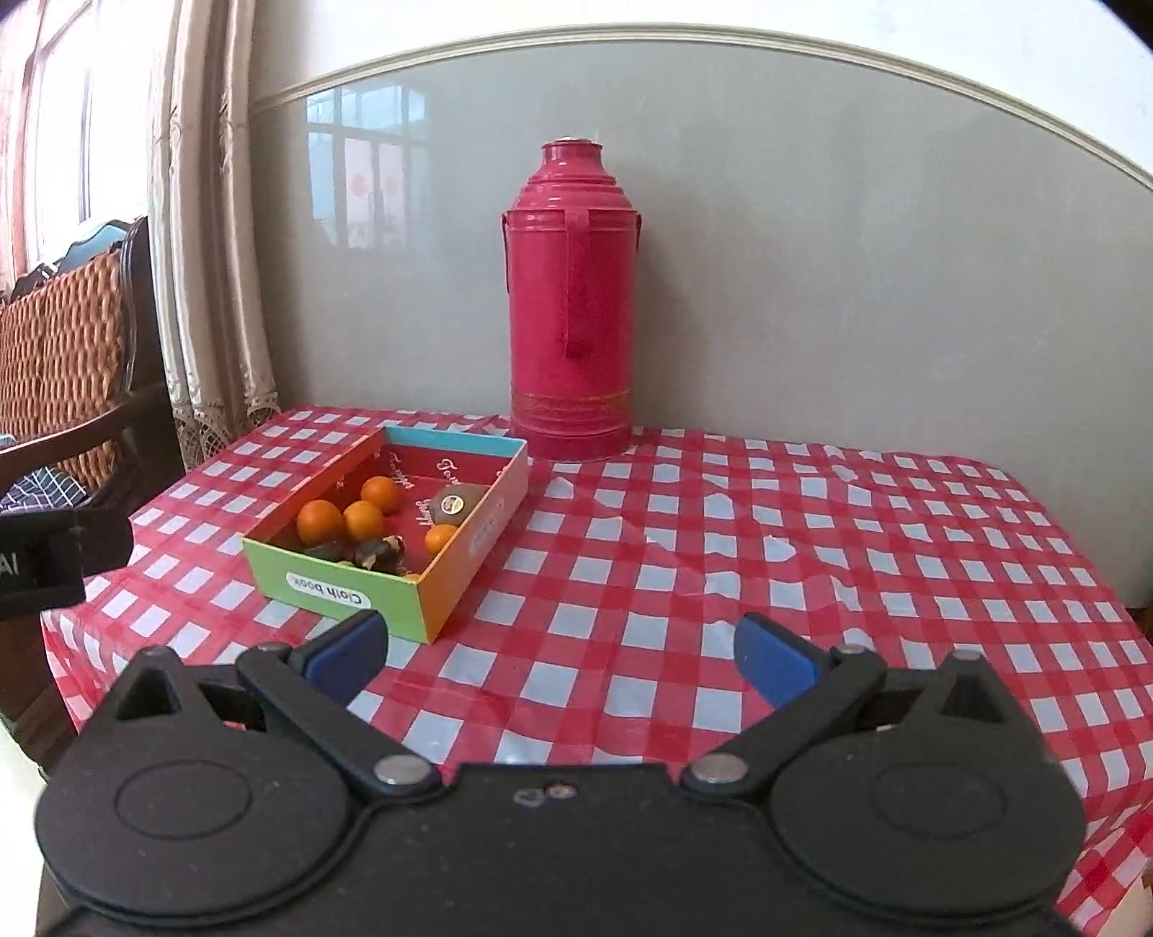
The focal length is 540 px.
Q1. how wide the red flask is, in metres? A rough figure will do.
A1. To fit around the red flask, the fingers should spread 0.14m.

Q2. What is the distance between the red flask located at (571, 311) and the checked table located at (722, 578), measured point to point, in metres? A rough figure will do.
A2. The real-world distance between the red flask and the checked table is approximately 0.30m.

